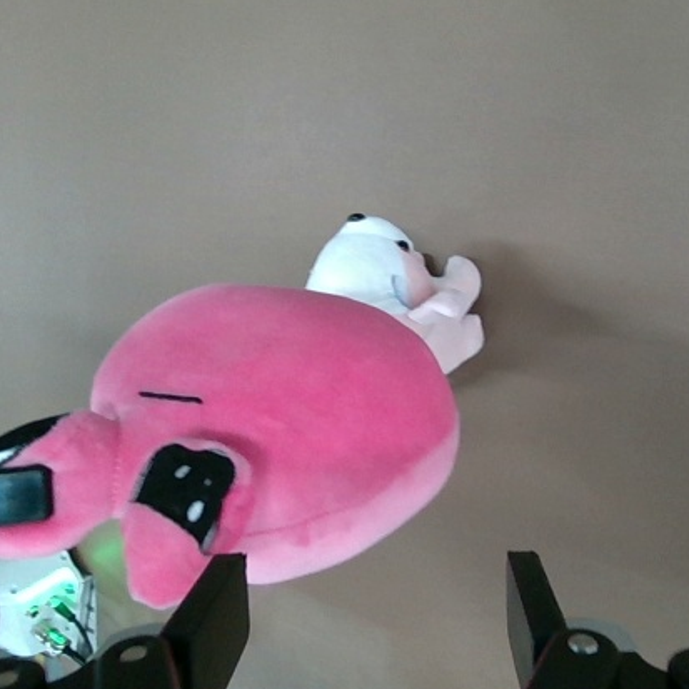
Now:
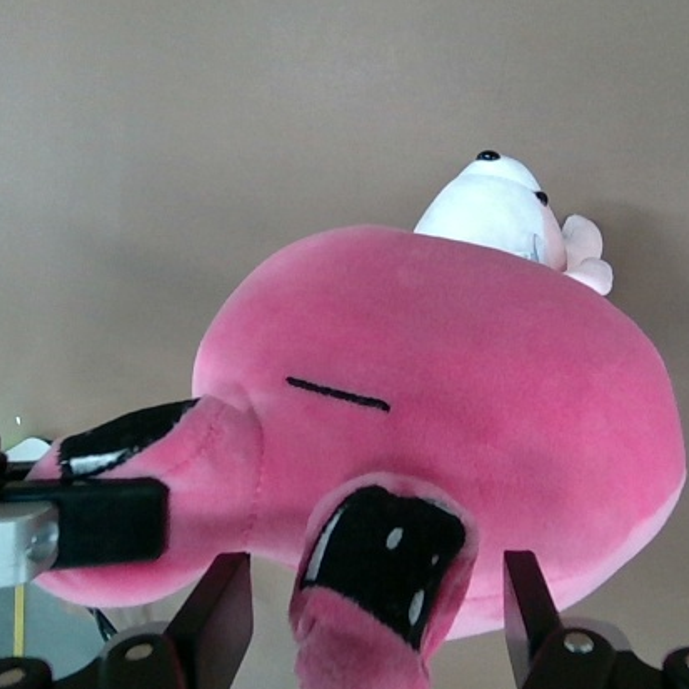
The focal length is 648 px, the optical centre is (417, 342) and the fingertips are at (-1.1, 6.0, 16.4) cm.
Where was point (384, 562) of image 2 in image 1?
[173, 485]
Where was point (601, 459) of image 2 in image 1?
[360, 422]
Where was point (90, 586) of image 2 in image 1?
[2, 541]
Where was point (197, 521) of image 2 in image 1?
[74, 491]
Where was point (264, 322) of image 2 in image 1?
[126, 358]
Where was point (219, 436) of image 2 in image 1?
[85, 432]
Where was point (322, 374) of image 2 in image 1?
[160, 386]
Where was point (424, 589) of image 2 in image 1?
[202, 501]
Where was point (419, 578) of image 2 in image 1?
[196, 493]
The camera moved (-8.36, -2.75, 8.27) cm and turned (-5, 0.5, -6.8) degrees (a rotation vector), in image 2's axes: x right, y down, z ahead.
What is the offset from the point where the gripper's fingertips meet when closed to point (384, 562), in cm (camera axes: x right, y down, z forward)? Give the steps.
In image 1: (173, 485)
Lens distortion: small
Corrected for the turn = (173, 485) rotated by (5, -0.5, 6.8) degrees = (158, 397)
Shift in x = 158 - 384 = -226 px
Pixels from centre = 158 - 417 = -259 px
Depth = (focal length * move right - pixels from centre * move ahead) / shift = (648 * (-8.36) - (-259) * 8.27) / (-226) = (-5417.28 - (-2141.93)) / (-226) = -3275.35 / (-226) = 14.5 cm
Right of the camera = (x - centre x) * depth / focal length = (384 - 417) * 14.5 / 648 = -0.7 cm
Down from the camera = (y - centre y) * depth / focal length = (562 - 342) * 14.5 / 648 = 4.9 cm
Offset = (right, down, depth) - fingertips = (-0.7, 4.9, 14.5) - (-1.1, 6.0, 16.4) = (0.4, -1.1, -1.9) cm
Between the fingers? maybe
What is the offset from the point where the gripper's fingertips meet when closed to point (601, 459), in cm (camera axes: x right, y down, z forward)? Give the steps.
In image 1: (360, 422)
Lens distortion: small
Corrected for the turn = (360, 422) rotated by (5, -0.5, 6.8) degrees = (349, 358)
Shift in x = 349 - 601 = -252 px
Pixels from centre = 349 - 417 = -68 px
Depth = (focal length * move right - pixels from centre * move ahead) / shift = (648 * (-8.36) - (-68) * 8.27) / (-252) = (-5417.28 - (-562.36)) / (-252) = -4854.92 / (-252) = 19.3 cm
Right of the camera = (x - centre x) * depth / focal length = (601 - 417) * 19.3 / 648 = 5.5 cm
Down from the camera = (y - centre y) * depth / focal length = (459 - 342) * 19.3 / 648 = 3.5 cm
Offset = (right, down, depth) - fingertips = (5.5, 3.5, 19.3) - (-1.1, 6.0, 16.4) = (6.6, -2.5, 2.9) cm
Between the fingers? no
